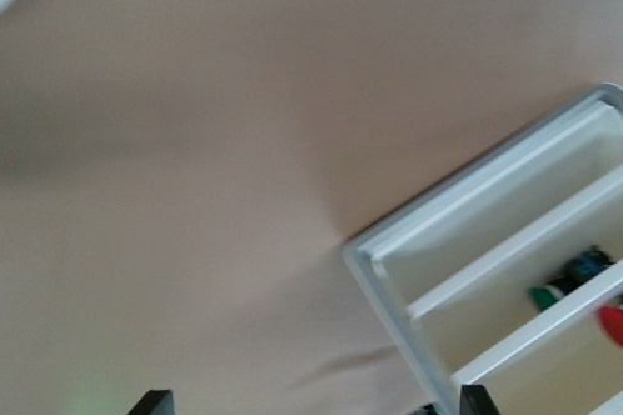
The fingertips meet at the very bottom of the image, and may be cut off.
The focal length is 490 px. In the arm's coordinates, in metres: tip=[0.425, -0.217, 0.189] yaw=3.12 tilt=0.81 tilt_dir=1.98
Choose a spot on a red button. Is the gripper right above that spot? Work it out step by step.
Red button: at (622, 326)
Where the gripper would land: (200, 106)
Gap right in the picture ≈ 0.250 m
Gap up in the picture ≈ -0.168 m
Picture right, in the arm's axes = (cos(yaw), sin(yaw)) = (cos(3.12), sin(3.12)) = (-1.000, 0.022)
Picture up, in the arm's axes = (-sin(yaw), cos(yaw)) = (-0.022, -1.000)
Move = gap right × picture right + gap up × picture up = 0.250 × (-1.000, 0.022) + (-0.168) × (-0.022, -1.000) = (-0.246, 0.174) m
New position = tip + move = (0.425, -0.217) + (-0.246, 0.174) = (0.179, -0.043) m
Length of the move = √((-0.246)² + 0.174²) = 0.301 m
Lined up (within 0.02 m)? 0.301 ≥ 0.02, so no
